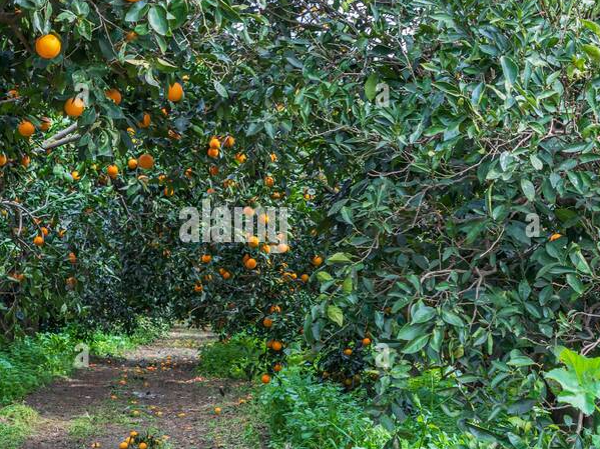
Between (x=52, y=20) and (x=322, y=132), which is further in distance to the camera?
(x=322, y=132)

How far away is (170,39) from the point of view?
3.44 meters

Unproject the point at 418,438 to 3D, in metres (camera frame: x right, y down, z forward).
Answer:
(0.67, 1.22, 4.80)

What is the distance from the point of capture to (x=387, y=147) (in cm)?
317

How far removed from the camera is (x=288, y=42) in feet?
11.7

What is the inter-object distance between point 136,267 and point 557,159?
25.6 ft

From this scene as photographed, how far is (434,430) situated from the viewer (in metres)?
4.98

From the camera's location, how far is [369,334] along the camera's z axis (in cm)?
384

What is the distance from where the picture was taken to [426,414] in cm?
478

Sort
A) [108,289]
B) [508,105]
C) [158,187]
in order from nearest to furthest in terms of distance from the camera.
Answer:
[508,105], [158,187], [108,289]

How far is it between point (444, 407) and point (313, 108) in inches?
51.8

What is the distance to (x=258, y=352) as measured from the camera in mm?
9471

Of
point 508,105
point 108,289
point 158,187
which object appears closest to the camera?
point 508,105

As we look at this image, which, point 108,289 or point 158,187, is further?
point 108,289

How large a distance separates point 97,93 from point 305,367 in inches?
186

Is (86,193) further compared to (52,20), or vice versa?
(86,193)

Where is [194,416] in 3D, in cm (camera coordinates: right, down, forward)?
(-101, 185, 794)

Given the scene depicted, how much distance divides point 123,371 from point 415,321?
9.61 metres

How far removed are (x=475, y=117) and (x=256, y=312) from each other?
19.2 ft

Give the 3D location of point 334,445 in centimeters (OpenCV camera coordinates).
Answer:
(21, 140, 527)

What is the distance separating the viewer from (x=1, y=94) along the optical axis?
4.67 metres

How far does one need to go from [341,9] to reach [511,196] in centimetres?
132

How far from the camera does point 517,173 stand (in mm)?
2524
